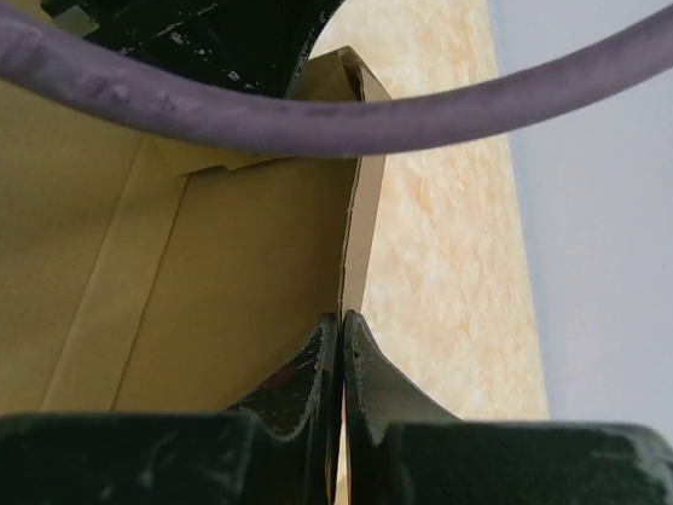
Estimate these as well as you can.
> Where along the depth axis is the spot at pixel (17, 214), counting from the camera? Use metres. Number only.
0.199
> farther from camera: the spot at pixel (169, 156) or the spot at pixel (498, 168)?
spot at pixel (498, 168)
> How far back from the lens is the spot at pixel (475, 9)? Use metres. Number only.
0.553
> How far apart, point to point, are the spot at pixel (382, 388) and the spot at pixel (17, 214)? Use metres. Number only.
0.184
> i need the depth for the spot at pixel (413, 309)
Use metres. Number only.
0.431
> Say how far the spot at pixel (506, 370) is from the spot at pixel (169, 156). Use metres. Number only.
0.511
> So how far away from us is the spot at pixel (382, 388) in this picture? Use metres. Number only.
0.088
